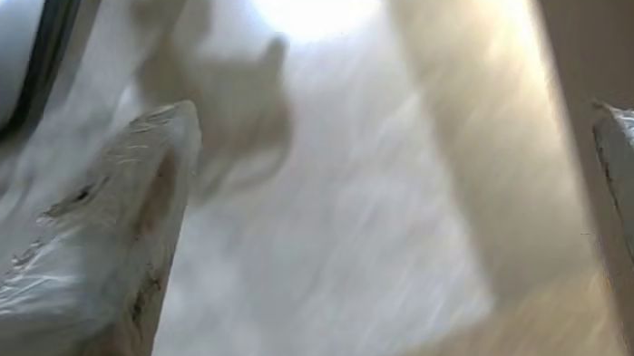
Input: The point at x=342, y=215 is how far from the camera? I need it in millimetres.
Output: 676 mm.
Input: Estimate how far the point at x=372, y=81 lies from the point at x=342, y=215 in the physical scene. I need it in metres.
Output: 0.157 m.
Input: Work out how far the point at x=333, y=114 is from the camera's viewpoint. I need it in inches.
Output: 25.2 in.
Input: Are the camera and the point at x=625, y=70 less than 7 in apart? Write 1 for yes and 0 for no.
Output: 0
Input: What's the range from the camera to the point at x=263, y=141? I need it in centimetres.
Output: 64.0 cm.
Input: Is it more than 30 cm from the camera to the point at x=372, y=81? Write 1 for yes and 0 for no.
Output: 1
